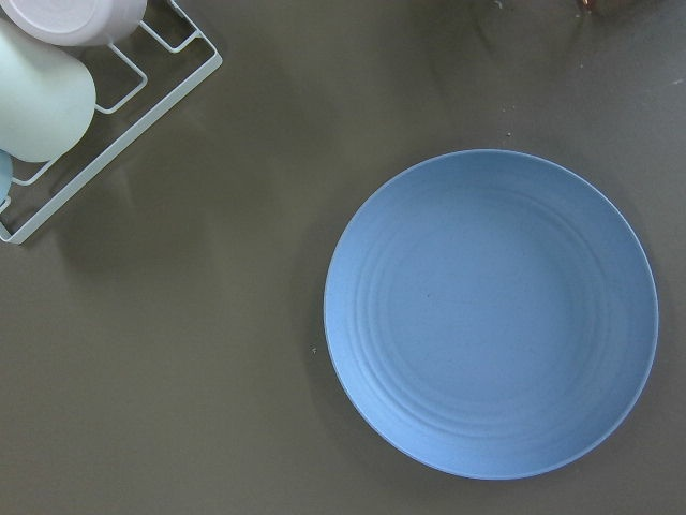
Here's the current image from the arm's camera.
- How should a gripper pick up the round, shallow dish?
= Grip it by the rim and keep it level while lifting.
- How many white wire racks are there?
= Just one.
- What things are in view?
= A blue plate, a white wire rack and some cups on a grey surface.
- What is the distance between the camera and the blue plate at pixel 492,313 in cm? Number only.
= 36.6
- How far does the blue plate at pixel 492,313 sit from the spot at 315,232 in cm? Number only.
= 14.6
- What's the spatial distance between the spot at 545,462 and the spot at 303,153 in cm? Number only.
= 28.4
